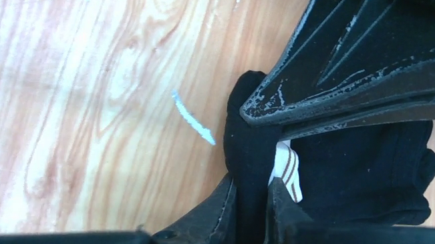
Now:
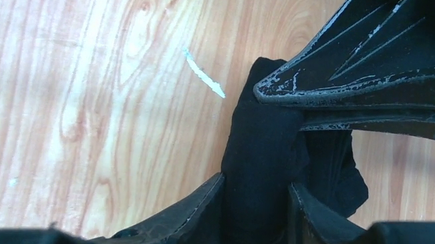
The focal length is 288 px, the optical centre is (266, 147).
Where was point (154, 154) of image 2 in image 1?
[134, 209]
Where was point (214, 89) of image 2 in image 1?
[204, 136]
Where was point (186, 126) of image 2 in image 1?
[171, 177]
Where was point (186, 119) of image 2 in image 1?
[172, 168]
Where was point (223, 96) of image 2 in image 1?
[213, 143]
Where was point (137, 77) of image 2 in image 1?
[119, 123]
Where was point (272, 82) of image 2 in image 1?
moved
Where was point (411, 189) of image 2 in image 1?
hidden
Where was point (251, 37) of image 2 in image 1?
hidden
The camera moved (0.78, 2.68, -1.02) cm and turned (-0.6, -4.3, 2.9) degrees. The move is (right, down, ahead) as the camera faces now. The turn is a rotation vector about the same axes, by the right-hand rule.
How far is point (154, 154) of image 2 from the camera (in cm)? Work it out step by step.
Match in image 1: (134, 209)
Lens distortion: small
Without the rotation = (134, 209) rotated by (0.6, 4.3, -2.9) degrees = (163, 210)
Disparity in y = 210 − 154 = 56 px
Pixels from centre = 210 − 147 = 63 px
Depth = (focal length × move down − pixels from centre × move ahead) ÷ disparity = (288 × 2.68 − 63 × (-1.02)) ÷ 56 = (771.84 − (-64.26)) ÷ 56 = 836.1 ÷ 56 = 14.9 cm
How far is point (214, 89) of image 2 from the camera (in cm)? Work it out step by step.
Match in image 1: (204, 136)
Lens distortion: small
Without the rotation = (204, 136) rotated by (0.6, 4.3, -2.9) degrees = (226, 136)
Disparity in y = 136 − 89 = 47 px
Pixels from centre = 136 − 147 = -11 px
Depth = (focal length × move down − pixels from centre × move ahead) ÷ disparity = (288 × 2.68 − (-11) × (-1.02)) ÷ 47 = (771.84 − 11.22) ÷ 47 = 760.62 ÷ 47 = 16.2 cm
